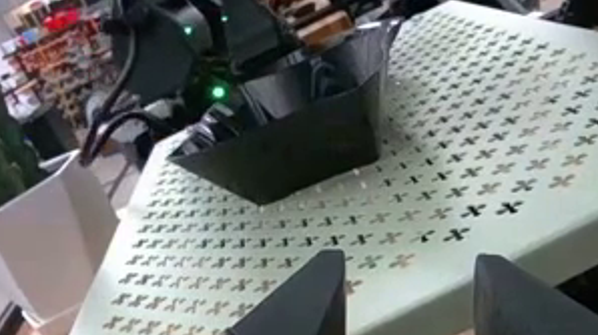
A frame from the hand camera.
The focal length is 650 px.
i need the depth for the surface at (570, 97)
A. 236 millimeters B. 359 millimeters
A

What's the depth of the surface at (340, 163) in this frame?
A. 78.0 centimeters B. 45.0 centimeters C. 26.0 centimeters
C

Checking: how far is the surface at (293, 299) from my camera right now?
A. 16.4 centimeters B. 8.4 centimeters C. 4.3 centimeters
B

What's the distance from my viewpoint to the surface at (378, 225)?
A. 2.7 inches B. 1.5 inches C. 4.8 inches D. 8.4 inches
D

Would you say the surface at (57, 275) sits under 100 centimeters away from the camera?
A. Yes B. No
A

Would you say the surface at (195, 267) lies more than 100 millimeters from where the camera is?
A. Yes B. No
A

